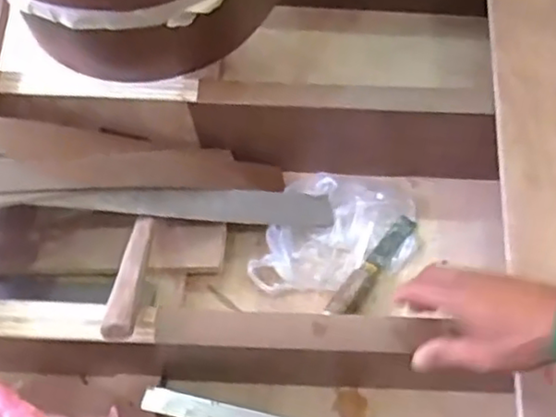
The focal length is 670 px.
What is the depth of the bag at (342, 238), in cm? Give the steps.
Opposite edges: (264, 234), (414, 234)
Actual size ≈ 19.6 cm
Size in pixels = 414 - 264 = 150 px
Depth = focal length × actual size / size in pixels = 670 × 19.6 / 150 = 87.5 cm
